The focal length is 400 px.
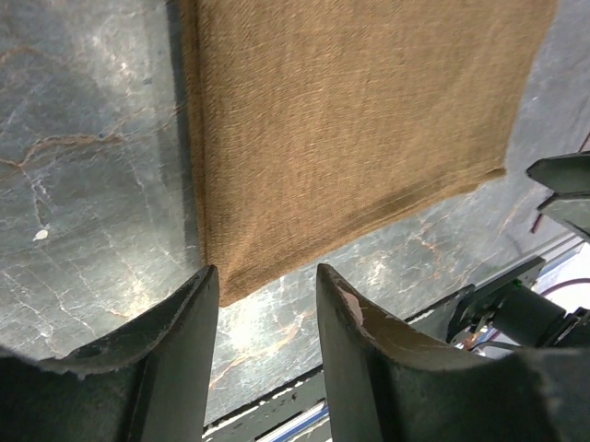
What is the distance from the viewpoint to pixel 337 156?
0.196m

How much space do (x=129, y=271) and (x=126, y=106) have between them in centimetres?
6.6

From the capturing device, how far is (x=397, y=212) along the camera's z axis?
244mm

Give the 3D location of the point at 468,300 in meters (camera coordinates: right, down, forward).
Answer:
(0.186, 0.086, 0.438)

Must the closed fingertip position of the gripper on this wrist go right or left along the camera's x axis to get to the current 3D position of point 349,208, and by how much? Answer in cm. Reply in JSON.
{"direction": "right", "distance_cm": 4.1}

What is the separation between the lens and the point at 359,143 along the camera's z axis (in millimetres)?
202

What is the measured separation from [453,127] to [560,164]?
0.084 meters

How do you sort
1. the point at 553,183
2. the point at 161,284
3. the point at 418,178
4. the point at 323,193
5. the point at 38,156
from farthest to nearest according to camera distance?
1. the point at 553,183
2. the point at 418,178
3. the point at 323,193
4. the point at 161,284
5. the point at 38,156

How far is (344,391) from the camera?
0.297ft

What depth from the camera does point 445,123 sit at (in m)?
0.241

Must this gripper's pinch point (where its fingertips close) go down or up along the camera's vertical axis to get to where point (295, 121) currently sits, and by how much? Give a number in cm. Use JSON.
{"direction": "up", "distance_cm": 6.0}

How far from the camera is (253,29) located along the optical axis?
130 mm

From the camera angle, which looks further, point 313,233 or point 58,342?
point 313,233

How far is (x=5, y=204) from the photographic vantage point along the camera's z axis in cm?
11.7

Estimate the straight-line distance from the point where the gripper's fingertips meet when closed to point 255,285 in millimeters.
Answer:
48

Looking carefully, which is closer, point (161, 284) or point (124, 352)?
point (124, 352)

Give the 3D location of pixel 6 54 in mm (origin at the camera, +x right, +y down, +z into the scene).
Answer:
(-77, -44, 100)

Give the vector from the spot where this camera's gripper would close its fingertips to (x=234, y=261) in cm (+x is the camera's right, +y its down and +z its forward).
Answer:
(-1.6, -0.1, 2.6)

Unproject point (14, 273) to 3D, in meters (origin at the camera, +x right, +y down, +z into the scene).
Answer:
(-0.095, 0.018, 0.128)

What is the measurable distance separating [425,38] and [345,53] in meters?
0.053

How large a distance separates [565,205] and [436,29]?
13.6cm

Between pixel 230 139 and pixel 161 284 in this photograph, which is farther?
pixel 161 284

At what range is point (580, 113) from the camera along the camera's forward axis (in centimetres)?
38.9

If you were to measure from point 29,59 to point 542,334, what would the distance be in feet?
1.672

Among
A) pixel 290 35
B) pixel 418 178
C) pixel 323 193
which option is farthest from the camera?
pixel 418 178

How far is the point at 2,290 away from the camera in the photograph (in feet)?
0.420

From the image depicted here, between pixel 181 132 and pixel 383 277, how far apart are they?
201 millimetres
